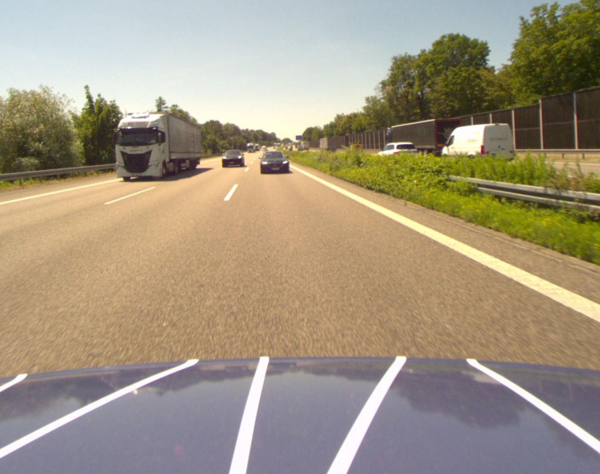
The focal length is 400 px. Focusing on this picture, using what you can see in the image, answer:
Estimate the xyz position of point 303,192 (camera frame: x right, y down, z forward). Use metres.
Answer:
(0.01, -1.71, 15.16)

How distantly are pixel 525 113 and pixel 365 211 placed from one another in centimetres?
3689

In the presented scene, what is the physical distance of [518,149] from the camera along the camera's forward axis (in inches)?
834

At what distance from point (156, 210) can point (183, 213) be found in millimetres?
1284

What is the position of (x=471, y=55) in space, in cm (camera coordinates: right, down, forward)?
(3358, -3578, 7765)

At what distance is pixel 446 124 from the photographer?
3677 cm

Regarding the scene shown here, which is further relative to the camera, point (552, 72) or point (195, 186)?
point (552, 72)

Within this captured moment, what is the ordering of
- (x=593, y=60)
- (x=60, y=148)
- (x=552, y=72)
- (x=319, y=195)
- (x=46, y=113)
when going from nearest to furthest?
(x=319, y=195) < (x=46, y=113) < (x=60, y=148) < (x=593, y=60) < (x=552, y=72)

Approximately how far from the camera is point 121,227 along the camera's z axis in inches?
353

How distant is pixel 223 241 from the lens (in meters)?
7.50

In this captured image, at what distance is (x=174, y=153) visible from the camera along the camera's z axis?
2532 cm

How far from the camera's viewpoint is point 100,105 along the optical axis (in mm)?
36363

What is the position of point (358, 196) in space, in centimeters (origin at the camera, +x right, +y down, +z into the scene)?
(184, -138, 1348)

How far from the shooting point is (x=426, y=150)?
23.9m

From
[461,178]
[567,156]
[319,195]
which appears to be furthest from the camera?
[567,156]

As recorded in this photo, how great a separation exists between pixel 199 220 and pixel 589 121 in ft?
113

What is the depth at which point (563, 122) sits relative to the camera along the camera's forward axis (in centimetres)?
3493

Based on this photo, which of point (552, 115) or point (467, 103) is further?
point (467, 103)

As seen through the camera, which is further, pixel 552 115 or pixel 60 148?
pixel 552 115

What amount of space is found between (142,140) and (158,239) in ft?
60.1

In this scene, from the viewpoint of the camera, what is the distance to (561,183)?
7906mm

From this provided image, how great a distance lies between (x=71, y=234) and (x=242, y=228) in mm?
3581

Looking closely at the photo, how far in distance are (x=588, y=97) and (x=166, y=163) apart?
105 ft
